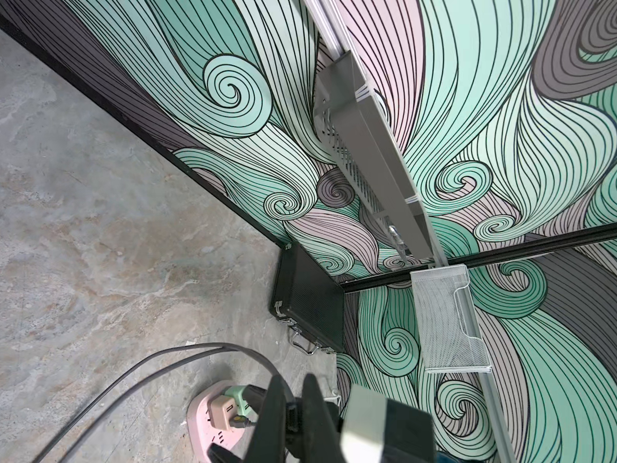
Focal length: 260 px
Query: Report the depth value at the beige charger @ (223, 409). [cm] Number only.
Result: 40.1
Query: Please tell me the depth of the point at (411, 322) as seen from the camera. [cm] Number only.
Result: 87.0
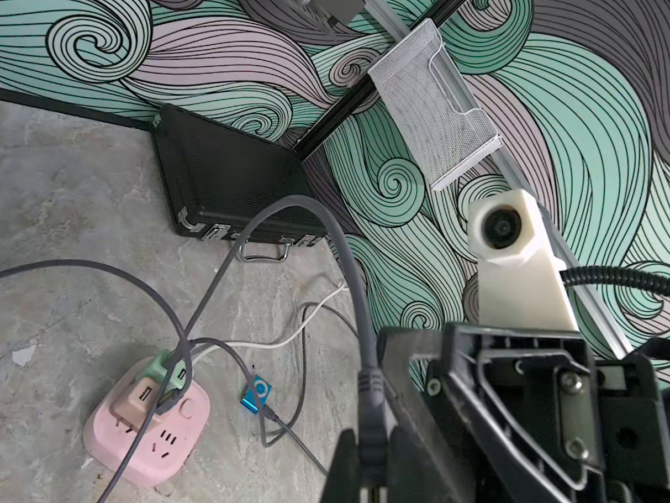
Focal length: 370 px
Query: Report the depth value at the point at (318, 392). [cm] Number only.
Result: 62.3
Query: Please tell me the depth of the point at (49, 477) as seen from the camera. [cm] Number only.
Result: 36.3
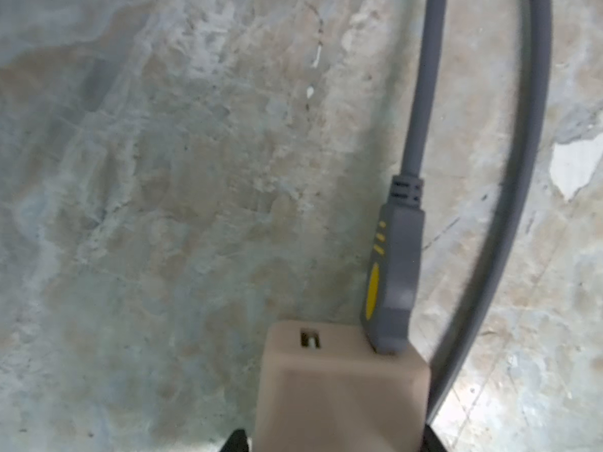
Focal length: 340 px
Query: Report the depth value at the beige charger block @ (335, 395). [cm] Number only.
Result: 7.5
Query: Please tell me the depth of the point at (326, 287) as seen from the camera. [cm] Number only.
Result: 10.0
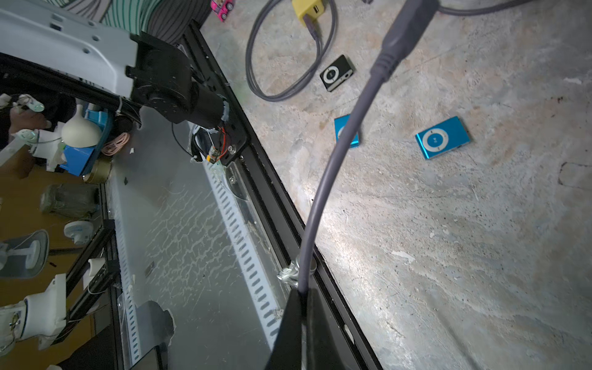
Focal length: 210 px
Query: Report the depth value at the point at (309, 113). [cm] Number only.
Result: 30.9
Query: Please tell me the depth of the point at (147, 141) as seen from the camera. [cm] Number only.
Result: 53.6
